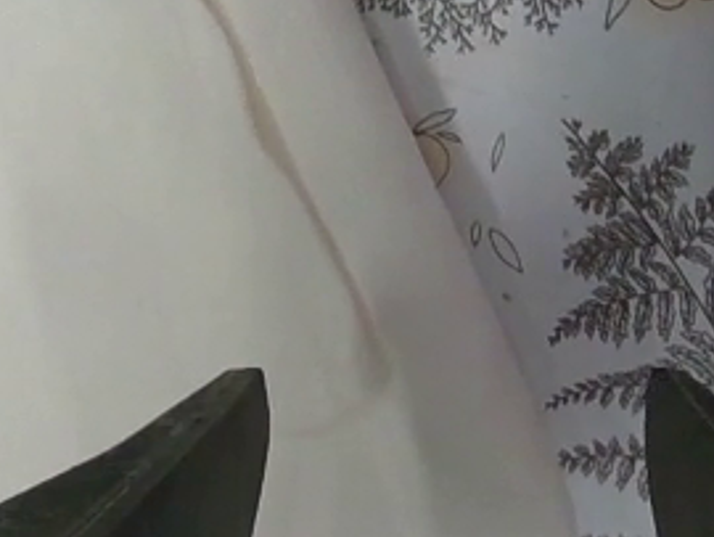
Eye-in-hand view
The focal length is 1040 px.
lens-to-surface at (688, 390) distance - 128 millimeters
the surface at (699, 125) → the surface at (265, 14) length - 81 millimeters
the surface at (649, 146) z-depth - 173 millimeters
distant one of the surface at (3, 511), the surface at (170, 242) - The surface at (170, 242)
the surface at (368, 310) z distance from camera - 201 millimeters
